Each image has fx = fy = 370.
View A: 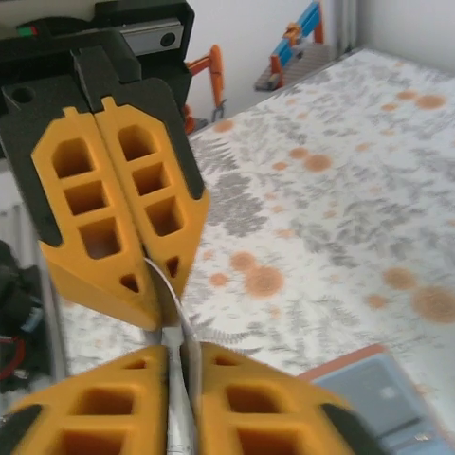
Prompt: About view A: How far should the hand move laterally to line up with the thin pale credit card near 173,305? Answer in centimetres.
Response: left: 0.2

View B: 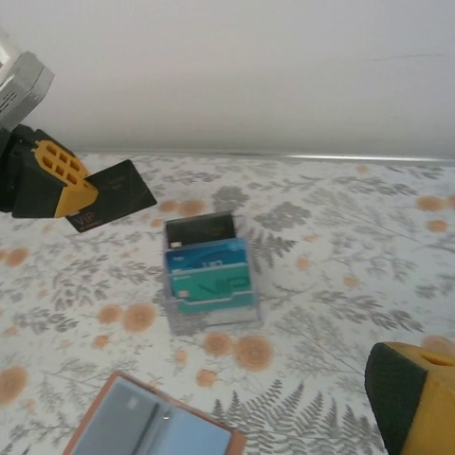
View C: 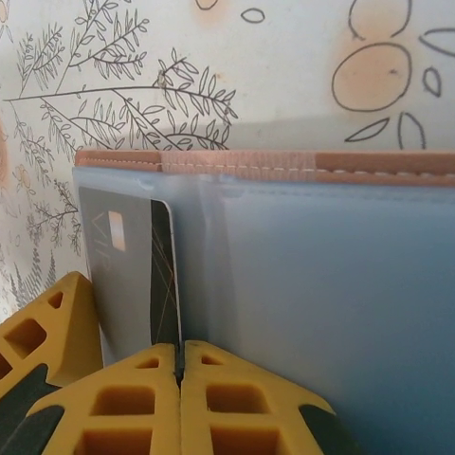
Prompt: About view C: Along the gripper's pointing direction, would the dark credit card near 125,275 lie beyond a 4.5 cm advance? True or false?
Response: False

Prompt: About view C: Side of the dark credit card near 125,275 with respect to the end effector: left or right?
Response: left

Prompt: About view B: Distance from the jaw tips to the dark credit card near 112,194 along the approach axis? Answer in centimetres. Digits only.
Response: 24.1

